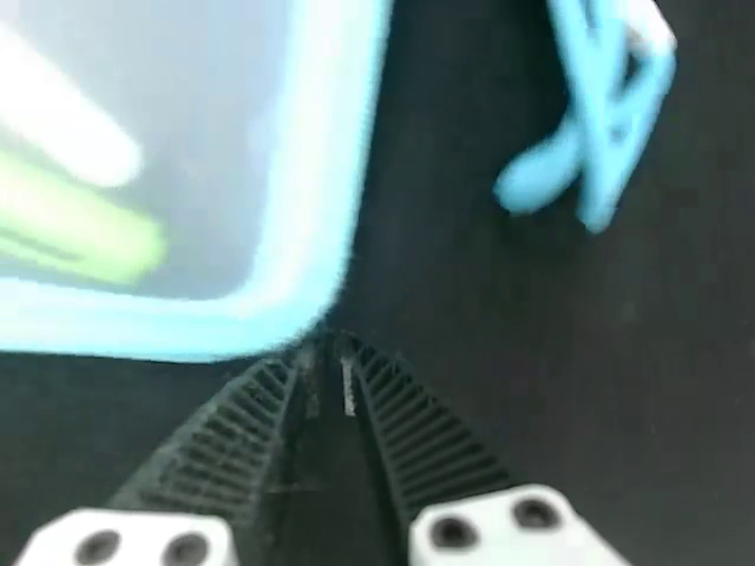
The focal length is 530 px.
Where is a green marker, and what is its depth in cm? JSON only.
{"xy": [61, 226], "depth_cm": 11.3}
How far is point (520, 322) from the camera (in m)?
0.16
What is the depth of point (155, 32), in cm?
11.5
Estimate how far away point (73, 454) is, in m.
0.12
